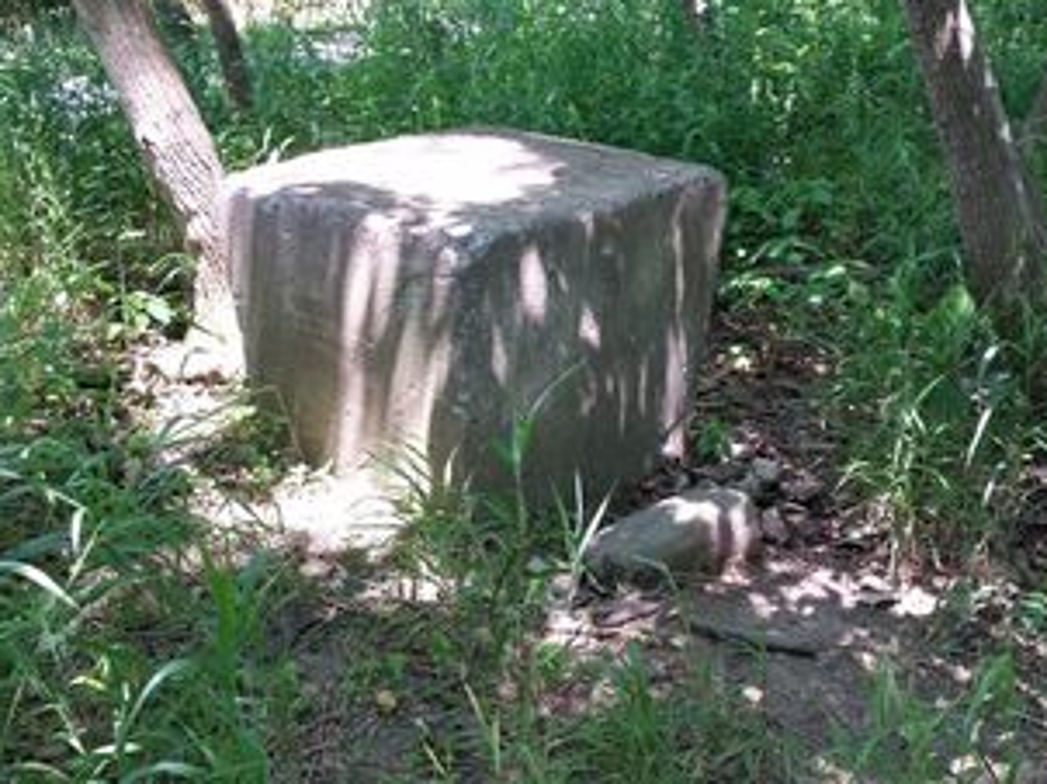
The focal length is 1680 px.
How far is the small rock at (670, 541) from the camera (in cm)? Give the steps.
Endpoints: (581, 553), (759, 529)
Physical size: about 37.6 cm
Size in pixels = sqrt((759 - 581)^2 + (553 - 529)^2) = 180 px
Depth = focal length * physical size / size in pixels = 1680 * 37.6 / 180 = 350.9 cm
